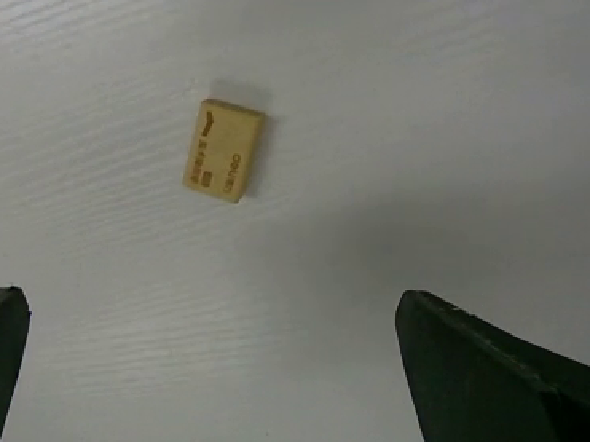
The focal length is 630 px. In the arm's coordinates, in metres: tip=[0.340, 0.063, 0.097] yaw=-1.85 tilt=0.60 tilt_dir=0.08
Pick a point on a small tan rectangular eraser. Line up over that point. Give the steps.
Small tan rectangular eraser: pixel (225, 138)
Where the gripper would land: (269, 202)
Offset right in the image ≈ -0.013 m
Offset up in the image ≈ 0.025 m
Image right, in the arm's axes = (cos(yaw), sin(yaw)) = (cos(-1.85), sin(-1.85)) = (-0.276, -0.961)
Image up, in the arm's axes = (-sin(yaw), cos(yaw)) = (0.961, -0.276)
Move = offset right × image right + offset up × image up = -0.013 × (-0.276, -0.961) + 0.025 × (0.961, -0.276) = (0.028, 0.006) m
New position = tip + move = (0.340, 0.063) + (0.028, 0.006) = (0.368, 0.069) m
Length of the move = √(0.028² + 0.006²) = 0.029 m
Lined up before the move (within 0.02 m)? 0.029 ≥ 0.02, so no
